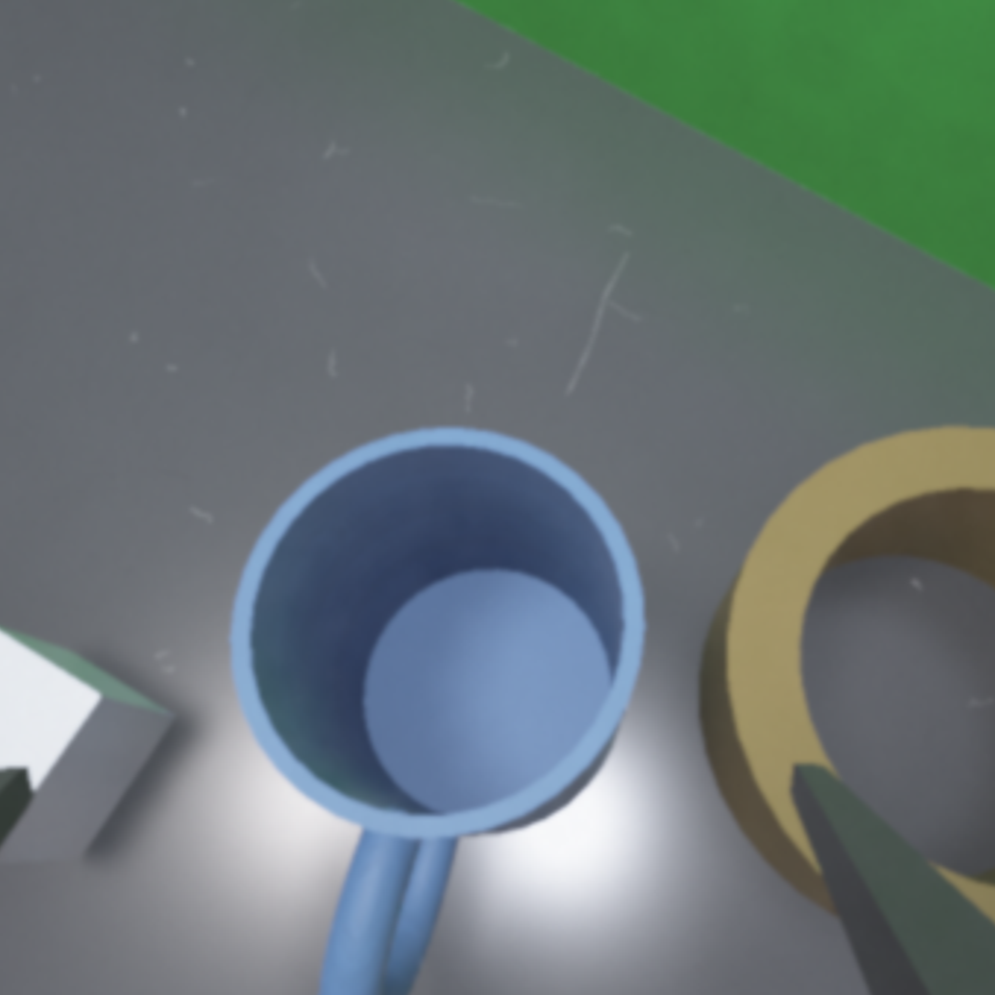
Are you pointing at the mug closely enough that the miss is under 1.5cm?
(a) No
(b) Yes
a

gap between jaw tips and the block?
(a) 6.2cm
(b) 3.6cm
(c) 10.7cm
c

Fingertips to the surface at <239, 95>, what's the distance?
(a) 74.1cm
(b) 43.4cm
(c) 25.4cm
c

